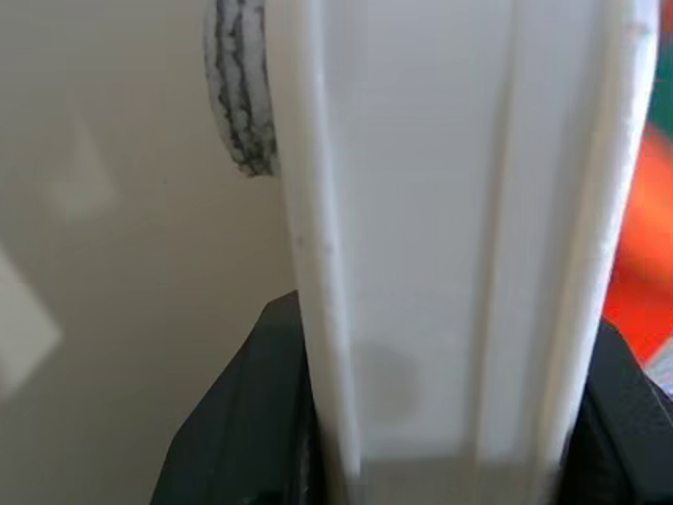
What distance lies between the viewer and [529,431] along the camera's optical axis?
0.199 feet

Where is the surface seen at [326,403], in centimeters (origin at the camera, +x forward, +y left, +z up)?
(6.2, 0.1, -1.5)

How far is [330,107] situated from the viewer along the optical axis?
0.057 m

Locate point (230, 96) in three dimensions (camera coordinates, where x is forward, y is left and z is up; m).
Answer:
(0.062, 0.010, 0.015)

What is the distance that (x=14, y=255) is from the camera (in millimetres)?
81

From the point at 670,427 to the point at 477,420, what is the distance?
0.063 ft

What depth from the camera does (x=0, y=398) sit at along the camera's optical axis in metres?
0.078

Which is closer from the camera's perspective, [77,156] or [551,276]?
[551,276]

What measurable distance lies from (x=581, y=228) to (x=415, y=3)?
25 mm

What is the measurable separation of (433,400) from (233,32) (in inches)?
1.62

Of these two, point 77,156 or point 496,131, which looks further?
point 77,156

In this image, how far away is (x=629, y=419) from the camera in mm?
60

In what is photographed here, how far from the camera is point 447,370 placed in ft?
0.194

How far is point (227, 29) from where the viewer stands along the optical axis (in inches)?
2.44

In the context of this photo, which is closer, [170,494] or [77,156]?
[170,494]

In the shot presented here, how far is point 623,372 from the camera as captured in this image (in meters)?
0.066

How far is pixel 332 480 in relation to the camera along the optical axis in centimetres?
6.8

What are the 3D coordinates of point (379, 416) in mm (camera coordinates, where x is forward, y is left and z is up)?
(62, -4, -16)

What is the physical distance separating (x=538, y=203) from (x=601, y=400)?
0.023 m
